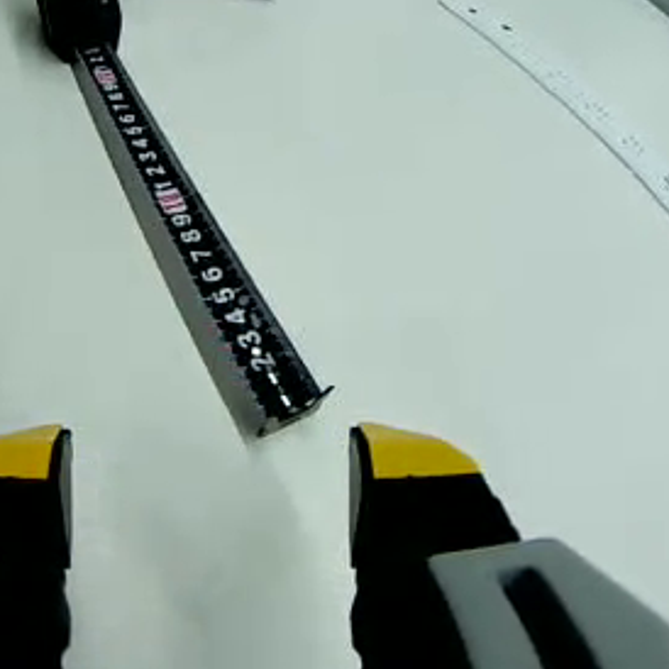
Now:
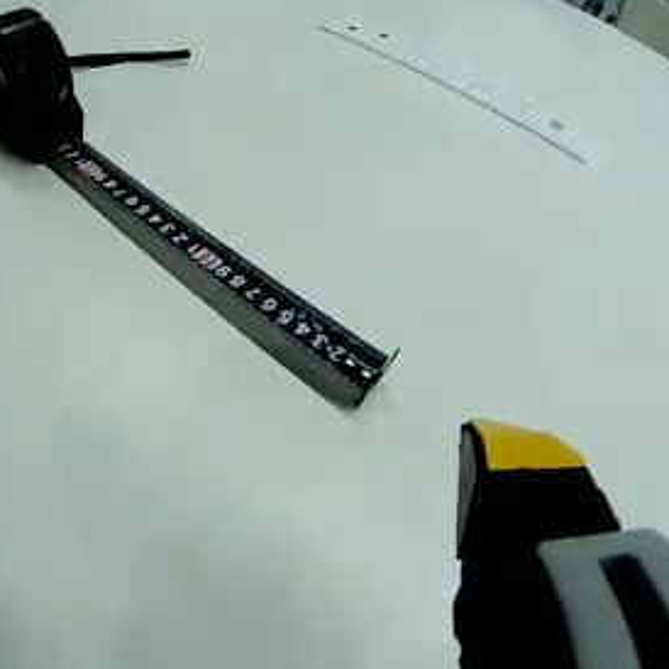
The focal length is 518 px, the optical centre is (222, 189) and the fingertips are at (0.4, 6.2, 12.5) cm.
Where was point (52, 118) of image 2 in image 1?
[93, 18]
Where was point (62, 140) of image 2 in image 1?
[94, 43]
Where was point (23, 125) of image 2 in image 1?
[54, 18]
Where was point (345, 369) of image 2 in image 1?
[261, 386]
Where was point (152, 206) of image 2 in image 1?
[145, 129]
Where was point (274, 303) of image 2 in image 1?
[219, 275]
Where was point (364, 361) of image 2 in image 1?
[289, 385]
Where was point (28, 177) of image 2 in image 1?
[48, 72]
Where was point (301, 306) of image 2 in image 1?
[248, 289]
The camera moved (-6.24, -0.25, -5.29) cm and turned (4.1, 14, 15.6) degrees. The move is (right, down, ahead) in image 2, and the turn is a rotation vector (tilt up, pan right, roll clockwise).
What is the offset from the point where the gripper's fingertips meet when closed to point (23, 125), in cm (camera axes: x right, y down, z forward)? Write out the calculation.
Same point in image 1: (54, 18)
Lens distortion: noticeable, but triangulation still works here
Without the rotation = (54, 18) rotated by (-4.1, -14, -15.6) degrees = (-137, 114)
Parallax in x = -137 - 23 = -160 px
Pixels from centre = -137 - 222 = -359 px
Depth = (focal length * move right - pixels from centre * move ahead) / parallax = (518 * (-6.24) - (-359) * (-5.29)) / (-160) = (-3232.32 - 1899.11) / (-160) = -5131.43 / (-160) = 32.1 cm
Right of the camera ≈ -13.1 cm
Down from the camera ≈ -4.2 cm
Offset = (right, down, depth) - fingertips = (-13.1, -4.2, 32.1) - (0.4, 6.2, 12.5) = (-13.5, -10.4, 19.6) cm
If I closed now, would that point be between the fingertips? no
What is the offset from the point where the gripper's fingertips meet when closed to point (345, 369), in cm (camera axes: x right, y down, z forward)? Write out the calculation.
Same point in image 1: (261, 386)
Lens distortion: noticeable, but triangulation still works here
Without the rotation = (261, 386) rotated by (-4.1, -14, -15.6) degrees = (193, 428)
Parallax in x = 193 - 345 = -152 px
Pixels from centre = 193 - 222 = -29 px
Depth = (focal length * move right - pixels from centre * move ahead) / parallax = (518 * (-6.24) - (-29) * (-5.29)) / (-152) = (-3232.32 - 153.41) / (-152) = -3385.73 / (-152) = 22.3 cm
Right of the camera ≈ 5.6 cm
Down from the camera ≈ 8.3 cm
Offset = (right, down, depth) - fingertips = (5.6, 8.3, 22.3) - (0.4, 6.2, 12.5) = (5.2, 2.1, 9.8) cm
If I closed now, would that point be between the fingertips? no
